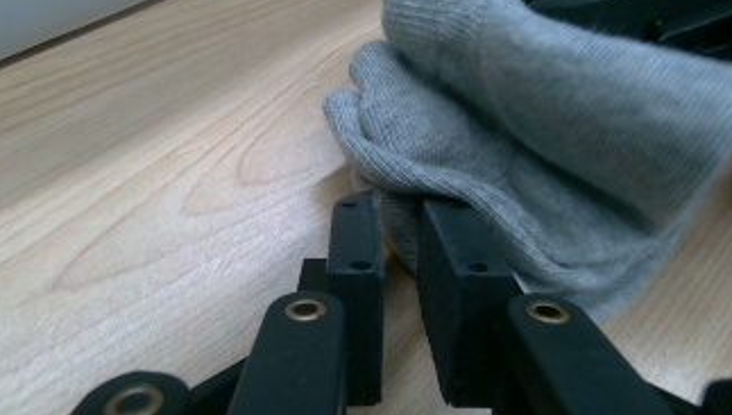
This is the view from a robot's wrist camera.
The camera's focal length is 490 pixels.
Depth order question: does pixel (710, 69) come after pixel (309, 182) going away from the camera? Answer: No.
How far is pixel (69, 184) from where the picture was taken? [meters] Number only. Answer: 0.114
Any idea how far pixel (12, 270) is from pixel (631, 257)? [meters] Number only. Answer: 0.123
Pixel (12, 270) — depth? [meters] Number only. Answer: 0.102
Measure pixel (69, 184) to pixel (78, 307), straight line. [meters] Number only. Answer: 0.031
Tell me how far into the scene pixel (631, 257) sits, measured from the camera. [meters] Number only. Answer: 0.087
what is distance of pixel (121, 298) to the camera
[meters] Number only. Answer: 0.103
